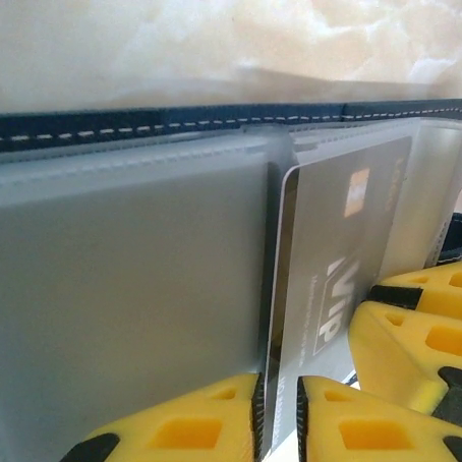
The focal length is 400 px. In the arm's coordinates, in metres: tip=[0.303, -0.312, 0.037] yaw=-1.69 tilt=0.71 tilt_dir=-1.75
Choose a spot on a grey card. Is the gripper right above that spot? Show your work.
Grey card: pixel (340, 198)
Going straight down, the gripper lands at: (260, 374)
Error right in the picture ≈ 0.021 m
Error up in the picture ≈ 0.042 m
Picture right, in the arm's axes = (cos(yaw), sin(yaw)) = (cos(-1.69), sin(-1.69)) = (-0.119, -0.993)
Picture up, in the arm's axes = (-sin(yaw), cos(yaw)) = (0.993, -0.119)
Move = error right × picture right + error up × picture up = 0.021 × (-0.119, -0.993) + 0.042 × (0.993, -0.119) = (0.039, -0.026) m
Goal = tip + move = (0.303, -0.312) + (0.039, -0.026) = (0.342, -0.338) m
Length of the move = √(0.039² + (-0.026)²) = 0.047 m
Lined up (within 0.02 m)? 0.047 ≥ 0.02, so no
